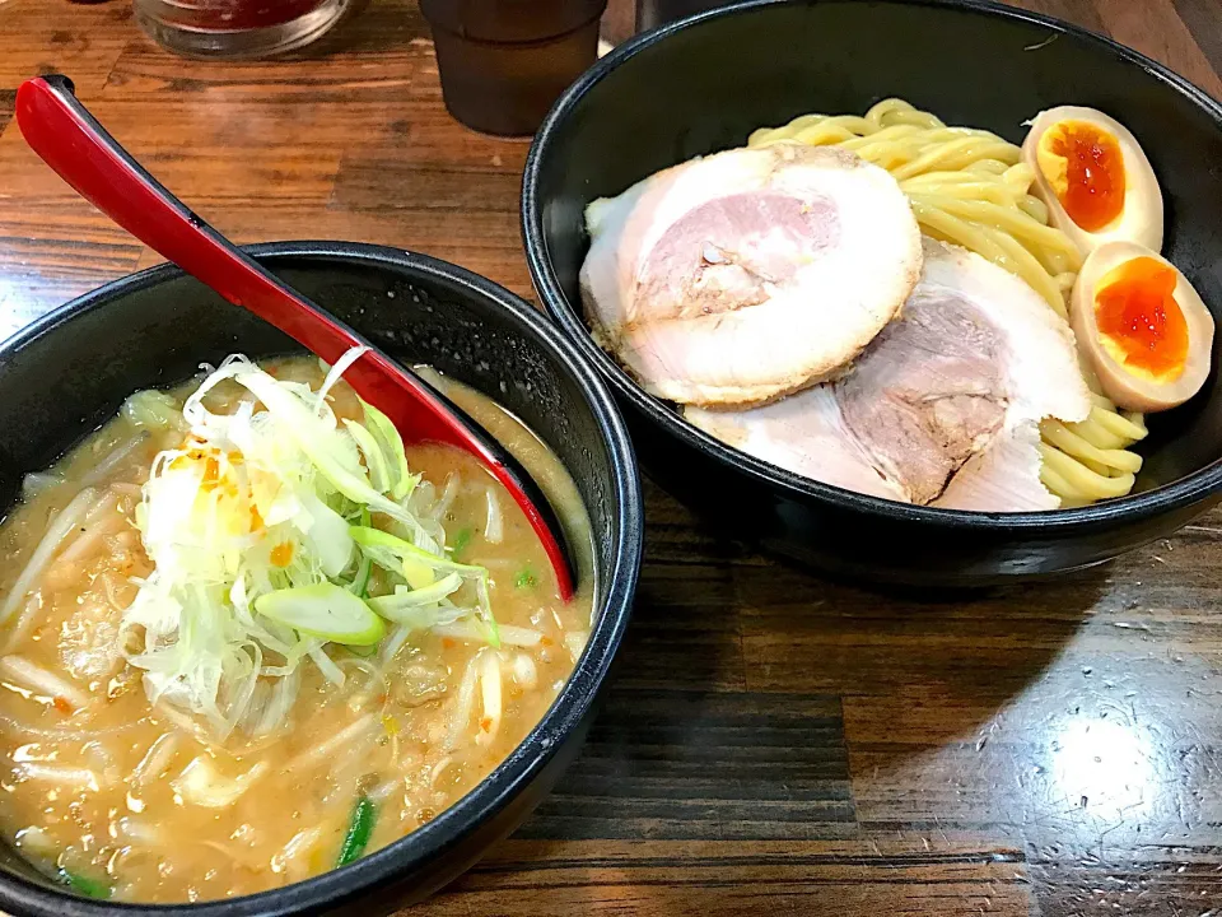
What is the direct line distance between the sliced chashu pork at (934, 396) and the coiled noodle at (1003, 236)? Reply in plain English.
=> The actual distance between the sliced chashu pork at (934, 396) and the coiled noodle at (1003, 236) is close to 68 mm.
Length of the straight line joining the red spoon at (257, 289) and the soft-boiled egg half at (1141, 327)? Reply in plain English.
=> The soft-boiled egg half at (1141, 327) lies at a distance from the red spoon at (257, 289) of about 234 mm.
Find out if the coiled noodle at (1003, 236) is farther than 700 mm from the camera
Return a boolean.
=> false
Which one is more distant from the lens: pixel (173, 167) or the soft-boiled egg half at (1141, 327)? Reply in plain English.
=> In terms of distance to the camera, between pixel (173, 167) and the soft-boiled egg half at (1141, 327) the larger belongs to pixel (173, 167).
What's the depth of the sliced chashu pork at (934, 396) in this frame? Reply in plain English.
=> From the viewpoint of this photo, the sliced chashu pork at (934, 396) is 346 mm away.
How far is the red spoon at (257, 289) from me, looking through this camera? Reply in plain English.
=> The z-distance from the camera to the red spoon at (257, 289) is 308 mm.
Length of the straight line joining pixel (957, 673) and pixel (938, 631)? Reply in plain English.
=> Pixel (957, 673) and pixel (938, 631) are 12 mm apart.
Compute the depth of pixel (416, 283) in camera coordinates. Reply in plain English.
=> Along the camera's viewing axis, pixel (416, 283) is 313 mm out.
